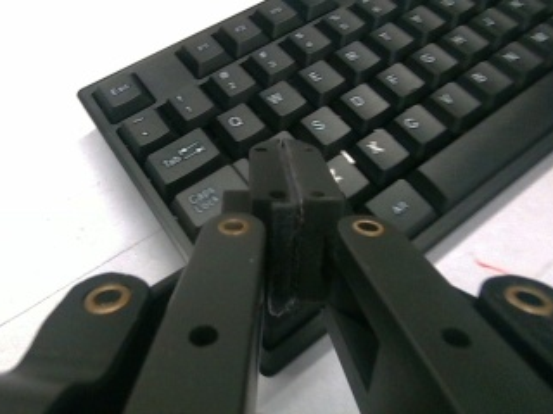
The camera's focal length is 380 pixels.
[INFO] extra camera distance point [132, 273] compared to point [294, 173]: 5.0 cm
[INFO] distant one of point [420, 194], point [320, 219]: point [420, 194]
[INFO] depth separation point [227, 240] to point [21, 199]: 7.7 cm
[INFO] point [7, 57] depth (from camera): 17.2 cm
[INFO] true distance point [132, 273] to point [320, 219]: 8.4 cm
